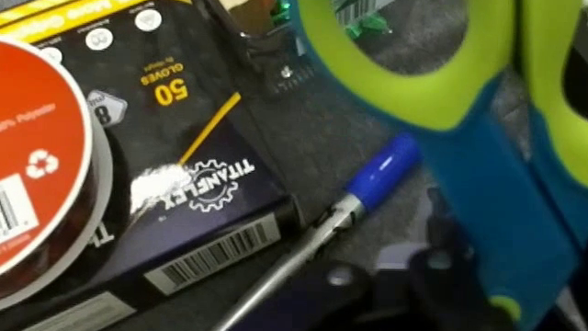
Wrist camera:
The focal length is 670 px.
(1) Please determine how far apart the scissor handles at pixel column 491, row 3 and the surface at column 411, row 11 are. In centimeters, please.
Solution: 23.1 cm.
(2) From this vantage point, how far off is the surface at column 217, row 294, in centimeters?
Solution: 30.7 cm.
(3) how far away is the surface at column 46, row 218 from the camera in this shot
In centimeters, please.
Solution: 23.2 cm.
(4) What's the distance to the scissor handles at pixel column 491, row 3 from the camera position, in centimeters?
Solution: 10.8 cm.
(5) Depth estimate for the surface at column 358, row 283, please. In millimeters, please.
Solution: 118 mm.
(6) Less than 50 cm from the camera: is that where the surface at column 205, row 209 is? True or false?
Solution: True.
